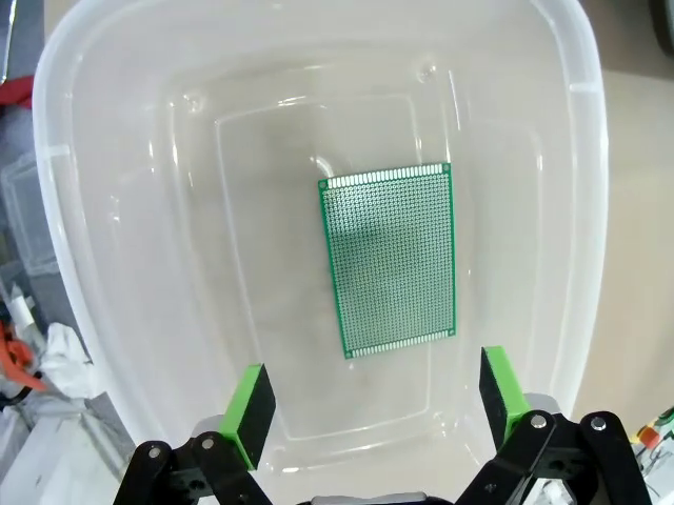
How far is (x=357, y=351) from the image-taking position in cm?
25.5

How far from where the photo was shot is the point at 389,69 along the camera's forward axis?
20.0 centimetres

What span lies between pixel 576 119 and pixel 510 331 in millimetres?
135

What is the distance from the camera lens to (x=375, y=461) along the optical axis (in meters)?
0.292

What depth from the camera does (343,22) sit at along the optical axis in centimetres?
18.2

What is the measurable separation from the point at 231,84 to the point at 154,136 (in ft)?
0.170

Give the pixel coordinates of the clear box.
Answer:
(590, 210)

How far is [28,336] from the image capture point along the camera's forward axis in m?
1.161

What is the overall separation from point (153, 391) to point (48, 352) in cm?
156.3

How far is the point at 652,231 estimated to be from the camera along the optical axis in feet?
0.900

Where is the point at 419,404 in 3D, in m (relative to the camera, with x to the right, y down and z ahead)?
(0.065, 0.115, 0.280)

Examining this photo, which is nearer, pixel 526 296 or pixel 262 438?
pixel 262 438

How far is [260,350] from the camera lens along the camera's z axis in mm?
243

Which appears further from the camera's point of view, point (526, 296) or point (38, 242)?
point (38, 242)

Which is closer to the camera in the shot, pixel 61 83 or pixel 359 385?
pixel 61 83

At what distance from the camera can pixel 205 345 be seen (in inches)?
9.26

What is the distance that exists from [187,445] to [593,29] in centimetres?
35.4

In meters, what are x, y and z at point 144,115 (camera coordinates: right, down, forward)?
(-0.106, -0.079, 0.182)
